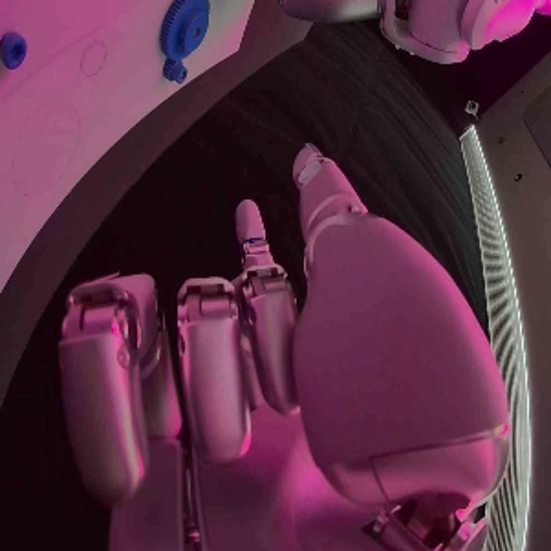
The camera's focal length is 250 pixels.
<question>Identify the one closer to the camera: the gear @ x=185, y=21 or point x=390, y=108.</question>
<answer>the gear @ x=185, y=21</answer>
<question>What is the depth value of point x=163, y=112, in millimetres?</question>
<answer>284 mm</answer>
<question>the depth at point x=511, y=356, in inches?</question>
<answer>38.1 in</answer>
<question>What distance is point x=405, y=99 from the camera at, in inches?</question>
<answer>64.5 in</answer>
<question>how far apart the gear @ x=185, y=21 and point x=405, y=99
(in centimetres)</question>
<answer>210.3 cm</answer>
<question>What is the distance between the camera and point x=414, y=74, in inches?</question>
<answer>82.2 in</answer>
